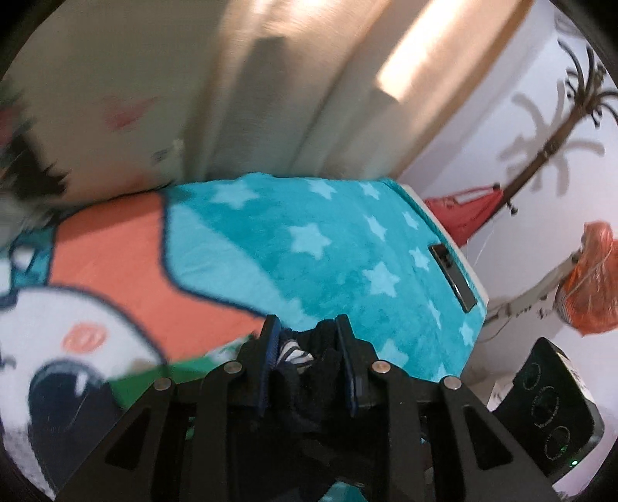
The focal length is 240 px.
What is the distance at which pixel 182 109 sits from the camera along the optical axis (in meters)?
0.171

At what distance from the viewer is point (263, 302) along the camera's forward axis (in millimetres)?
224

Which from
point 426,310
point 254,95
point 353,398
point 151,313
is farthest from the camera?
point 426,310

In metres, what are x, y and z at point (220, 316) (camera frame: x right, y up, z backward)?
(-0.076, -0.051, -0.196)

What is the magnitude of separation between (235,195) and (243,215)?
0.032 metres

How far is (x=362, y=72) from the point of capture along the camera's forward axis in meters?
0.245

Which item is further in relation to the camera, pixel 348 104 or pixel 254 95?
pixel 348 104

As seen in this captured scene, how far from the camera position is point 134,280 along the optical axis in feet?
0.553

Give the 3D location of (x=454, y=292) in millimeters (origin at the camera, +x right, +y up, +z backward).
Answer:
(293, -65, -403)

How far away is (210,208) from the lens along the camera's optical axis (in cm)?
24.9

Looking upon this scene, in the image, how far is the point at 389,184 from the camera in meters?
0.542

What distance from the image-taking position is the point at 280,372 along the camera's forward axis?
8.6 cm

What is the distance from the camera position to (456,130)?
703 mm

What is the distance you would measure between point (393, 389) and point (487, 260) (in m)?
0.995

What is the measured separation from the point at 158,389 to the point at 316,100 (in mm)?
330

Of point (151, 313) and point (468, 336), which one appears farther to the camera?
point (468, 336)

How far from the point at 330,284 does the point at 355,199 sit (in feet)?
0.707

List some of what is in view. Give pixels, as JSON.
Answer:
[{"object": "pants", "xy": [305, 359]}]
